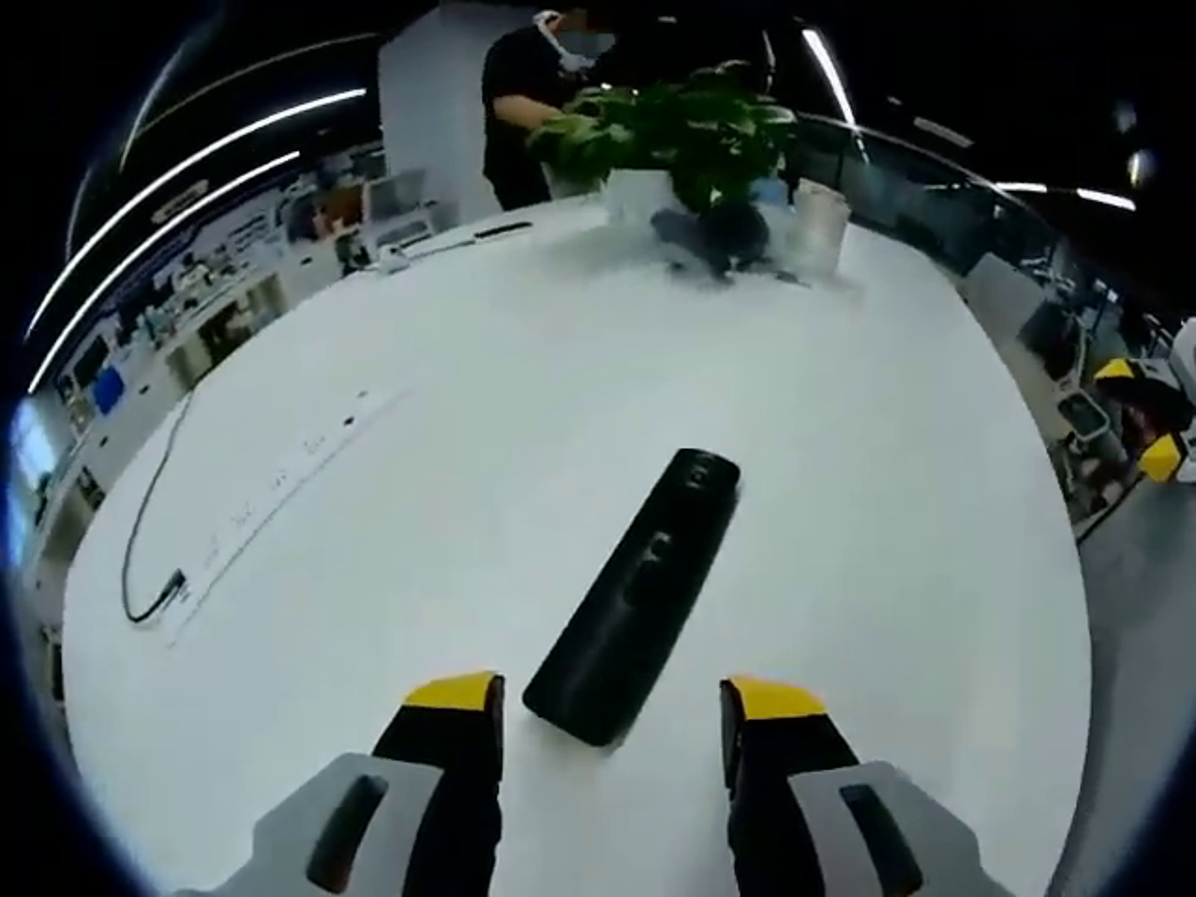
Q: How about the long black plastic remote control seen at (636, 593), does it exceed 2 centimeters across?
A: yes
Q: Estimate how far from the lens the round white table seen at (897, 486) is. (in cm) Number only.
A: 21.1
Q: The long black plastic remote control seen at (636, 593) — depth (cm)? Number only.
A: 16.0
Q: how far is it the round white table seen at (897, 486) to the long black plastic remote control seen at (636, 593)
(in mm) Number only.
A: 186
